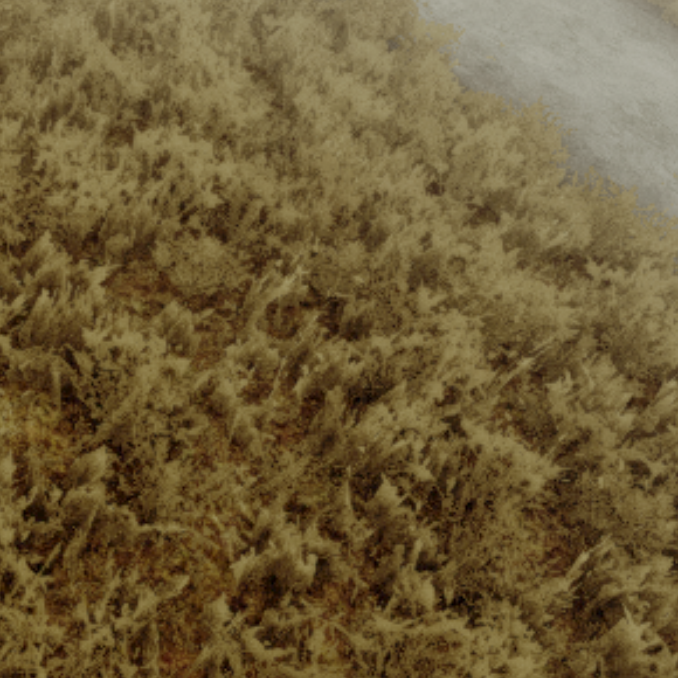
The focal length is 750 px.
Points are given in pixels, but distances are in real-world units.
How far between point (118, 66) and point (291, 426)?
238 centimetres

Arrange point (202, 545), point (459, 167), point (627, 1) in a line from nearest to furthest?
point (202, 545), point (459, 167), point (627, 1)

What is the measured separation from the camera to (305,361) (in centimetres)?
414

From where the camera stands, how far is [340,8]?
21.8 feet

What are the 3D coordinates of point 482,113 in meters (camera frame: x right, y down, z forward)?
(1.16, -1.88, 6.18)

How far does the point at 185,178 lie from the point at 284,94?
197cm

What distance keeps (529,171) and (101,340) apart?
3954 mm

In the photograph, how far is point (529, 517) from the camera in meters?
4.40

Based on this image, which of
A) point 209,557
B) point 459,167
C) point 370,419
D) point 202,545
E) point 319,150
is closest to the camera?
point 202,545

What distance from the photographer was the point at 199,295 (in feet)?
13.9

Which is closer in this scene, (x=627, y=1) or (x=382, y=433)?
(x=382, y=433)

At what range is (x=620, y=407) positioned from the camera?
189 inches

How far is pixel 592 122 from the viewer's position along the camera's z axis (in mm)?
8208

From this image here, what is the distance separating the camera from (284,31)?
6110 millimetres

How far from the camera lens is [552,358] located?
16.9ft

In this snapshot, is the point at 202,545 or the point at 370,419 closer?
the point at 202,545

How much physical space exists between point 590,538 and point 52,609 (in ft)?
9.13

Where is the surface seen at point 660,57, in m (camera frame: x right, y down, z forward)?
(4.35, -3.93, 10.57)

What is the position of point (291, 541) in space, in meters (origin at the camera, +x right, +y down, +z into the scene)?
(-0.23, 0.79, 3.32)

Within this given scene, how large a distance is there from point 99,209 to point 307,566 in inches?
80.2

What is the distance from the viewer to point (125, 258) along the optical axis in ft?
13.2

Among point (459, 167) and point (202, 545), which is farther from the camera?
point (459, 167)

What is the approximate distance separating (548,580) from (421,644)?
107cm
